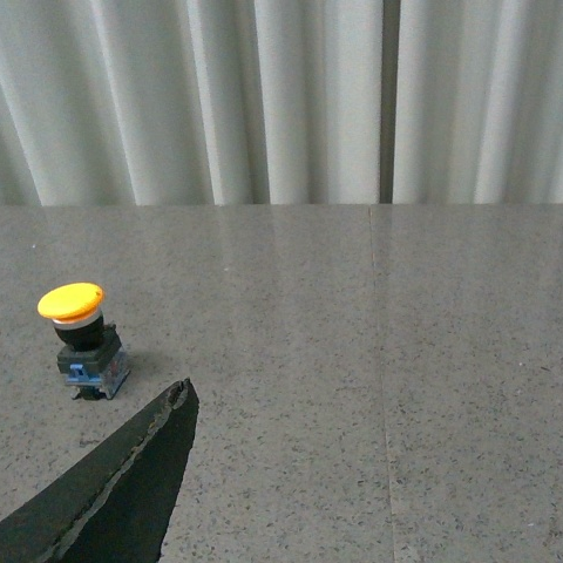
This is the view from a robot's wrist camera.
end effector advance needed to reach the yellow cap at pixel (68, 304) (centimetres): 17.1
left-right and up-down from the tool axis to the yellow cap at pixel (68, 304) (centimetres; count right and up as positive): [-17.6, -8.6]
